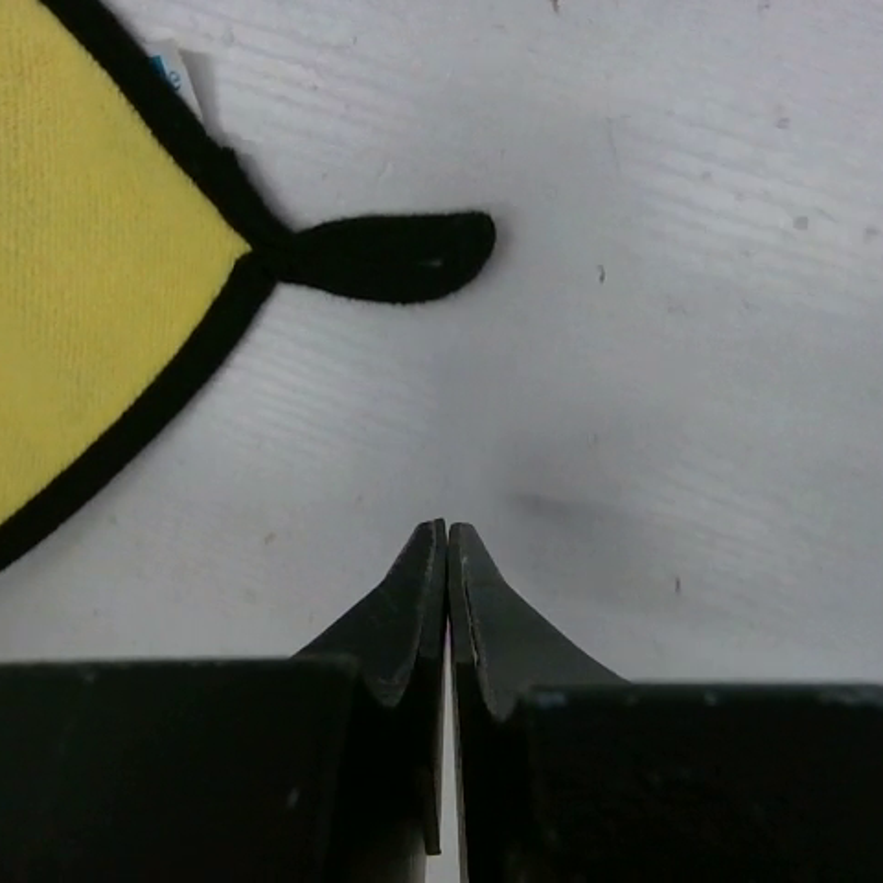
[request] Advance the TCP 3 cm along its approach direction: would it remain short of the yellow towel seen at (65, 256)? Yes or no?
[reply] Yes
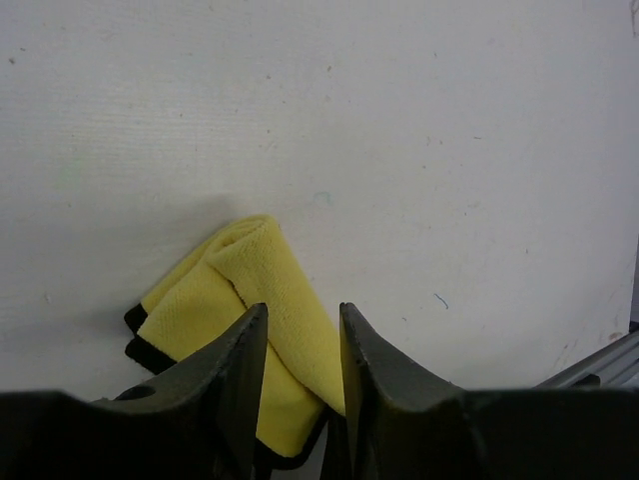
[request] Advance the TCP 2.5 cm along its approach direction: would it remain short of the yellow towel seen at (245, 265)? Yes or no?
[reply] Yes
